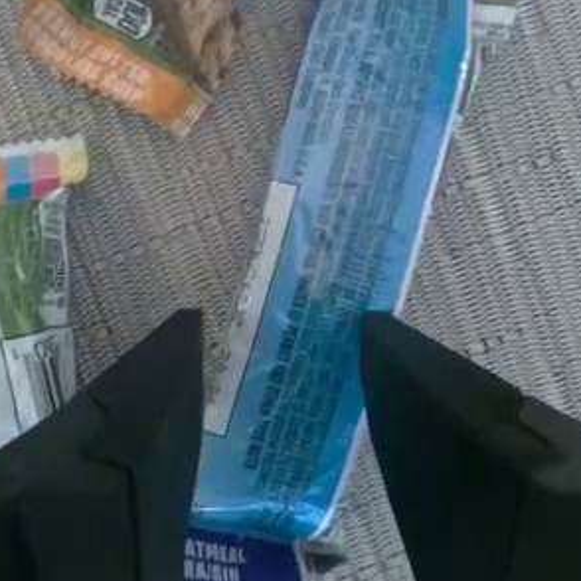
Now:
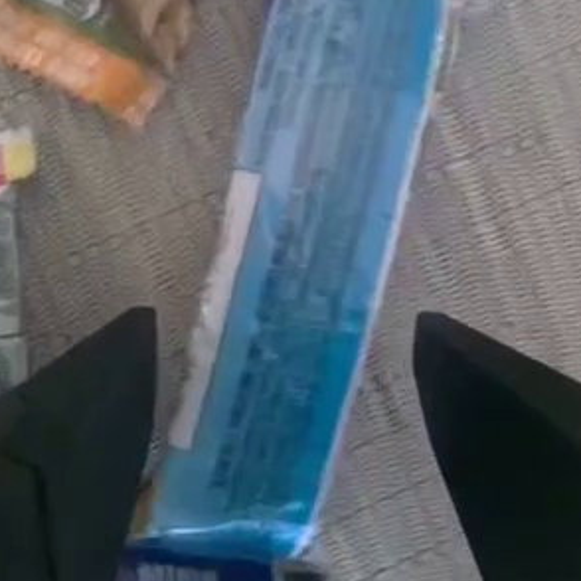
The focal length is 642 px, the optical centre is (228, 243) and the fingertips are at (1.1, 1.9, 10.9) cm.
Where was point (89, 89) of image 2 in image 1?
[139, 102]
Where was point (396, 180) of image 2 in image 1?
[420, 195]
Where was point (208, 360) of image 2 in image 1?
[243, 354]
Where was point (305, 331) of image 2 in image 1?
[331, 330]
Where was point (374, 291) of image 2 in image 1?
[397, 296]
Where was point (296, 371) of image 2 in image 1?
[322, 365]
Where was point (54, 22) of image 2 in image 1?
[109, 40]
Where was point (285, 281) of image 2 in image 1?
[315, 284]
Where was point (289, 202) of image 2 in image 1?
[321, 212]
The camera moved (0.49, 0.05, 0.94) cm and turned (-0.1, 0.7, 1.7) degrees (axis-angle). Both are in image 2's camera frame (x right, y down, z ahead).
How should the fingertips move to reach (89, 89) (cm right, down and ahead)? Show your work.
Match in image 1: (139, 102)
Lens distortion: small
With the camera's turn undone = (139, 102) rotated by (0.1, -0.7, -1.7) degrees = (127, 103)
Disparity in x = 127 - 89 = 38 px
Pixels from centre = 127 - 228 = -101 px
Depth = (focal length * move right - pixels from centre * move ahead) / disparity = (642 * 0.49 - (-101) * 0.94) / 38 = (314.58 - (-94.94)) / 38 = 409.52 / 38 = 10.8 cm
Right of the camera = (x - centre x) * depth / focal length = (89 - 228) * 10.8 / 642 = -2.3 cm
Down from the camera = (y - centre y) * depth / focal length = (89 - 243) * 10.8 / 642 = -2.6 cm
From the fingertips = (right, down, depth) - fingertips = (-2.3, -2.6, 10.8) - (1.1, 1.9, 10.9) = (-3.4, -4.5, -0.1) cm
Between the fingers? no
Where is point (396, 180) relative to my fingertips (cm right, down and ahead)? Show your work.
Match in image 1: (420, 195)
Lens distortion: small
With the camera's turn undone = (420, 195) rotated by (0.1, -0.7, -1.7) degrees = (410, 189)
Disparity in x = 410 - 396 = 14 px
Pixels from centre = 410 - 228 = 182 px
Depth = (focal length * move right - pixels from centre * move ahead) / disparity = (642 * 0.49 - 182 * 0.94) / 14 = (314.58 - 171.08) / 14 = 143.5 / 14 = 10.2 cm
Right of the camera = (x - centre x) * depth / focal length = (396 - 228) * 10.2 / 642 = 2.7 cm
Down from the camera = (y - centre y) * depth / focal length = (180 - 243) * 10.2 / 642 = -1.0 cm
From the fingertips = (right, down, depth) - fingertips = (2.7, -1.0, 10.2) - (1.1, 1.9, 10.9) = (1.6, -2.9, -0.7) cm
Between the fingers? no
